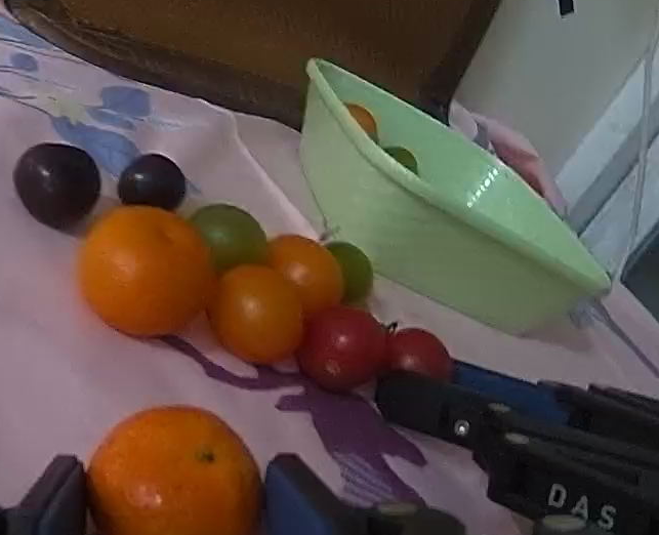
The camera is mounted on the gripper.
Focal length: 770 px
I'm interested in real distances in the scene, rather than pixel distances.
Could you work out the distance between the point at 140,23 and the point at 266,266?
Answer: 298 mm
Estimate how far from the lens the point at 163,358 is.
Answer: 220 mm
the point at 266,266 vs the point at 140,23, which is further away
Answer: the point at 140,23
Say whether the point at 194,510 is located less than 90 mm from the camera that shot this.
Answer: nope
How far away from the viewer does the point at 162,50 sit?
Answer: 446 mm
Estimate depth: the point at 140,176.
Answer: 271 mm
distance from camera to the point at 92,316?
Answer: 215 mm
